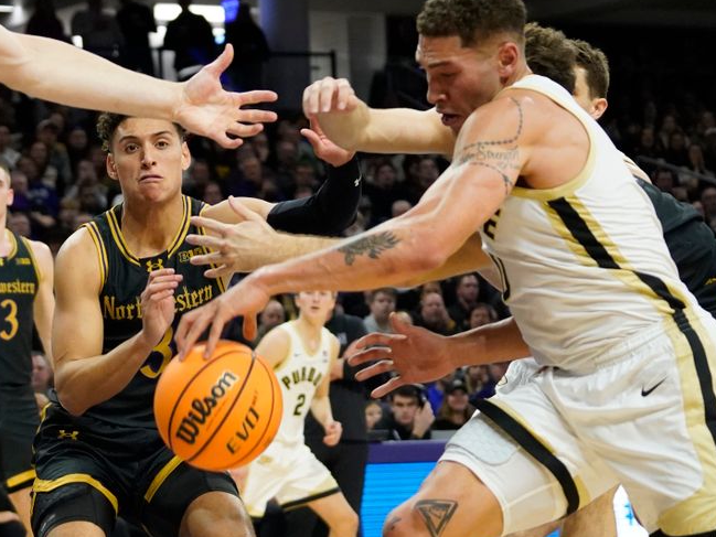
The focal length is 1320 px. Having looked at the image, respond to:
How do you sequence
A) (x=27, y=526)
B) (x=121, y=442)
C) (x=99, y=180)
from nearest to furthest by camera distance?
(x=121, y=442) → (x=27, y=526) → (x=99, y=180)

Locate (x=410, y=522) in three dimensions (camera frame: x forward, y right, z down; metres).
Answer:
(3.69, 0.15, 0.71)

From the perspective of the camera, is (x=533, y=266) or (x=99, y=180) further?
(x=99, y=180)

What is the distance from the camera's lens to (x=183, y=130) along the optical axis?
492 cm

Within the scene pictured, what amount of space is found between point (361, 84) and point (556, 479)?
1597 centimetres

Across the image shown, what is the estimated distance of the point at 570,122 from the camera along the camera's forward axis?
3711 millimetres

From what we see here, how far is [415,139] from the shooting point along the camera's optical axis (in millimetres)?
4573

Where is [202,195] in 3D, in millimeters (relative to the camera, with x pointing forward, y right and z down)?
(12360, -1459, -683)

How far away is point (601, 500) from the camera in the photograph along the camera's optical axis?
481 centimetres

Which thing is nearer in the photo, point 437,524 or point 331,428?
point 437,524

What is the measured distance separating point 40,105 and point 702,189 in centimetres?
779

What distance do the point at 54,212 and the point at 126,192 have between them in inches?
280

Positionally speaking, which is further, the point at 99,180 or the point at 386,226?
the point at 99,180

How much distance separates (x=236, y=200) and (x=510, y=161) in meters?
1.10

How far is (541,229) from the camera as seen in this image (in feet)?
12.2

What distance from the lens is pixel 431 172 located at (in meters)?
14.2

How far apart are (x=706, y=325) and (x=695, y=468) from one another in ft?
1.43

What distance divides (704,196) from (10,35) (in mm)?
12175

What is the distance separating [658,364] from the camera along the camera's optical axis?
367cm

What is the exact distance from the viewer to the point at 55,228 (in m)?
10.9

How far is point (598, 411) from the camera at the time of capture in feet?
12.0

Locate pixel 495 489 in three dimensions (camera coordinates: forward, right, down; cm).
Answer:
(371, 39, 62)

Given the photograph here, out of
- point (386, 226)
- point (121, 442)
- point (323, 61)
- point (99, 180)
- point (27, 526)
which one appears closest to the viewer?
point (386, 226)
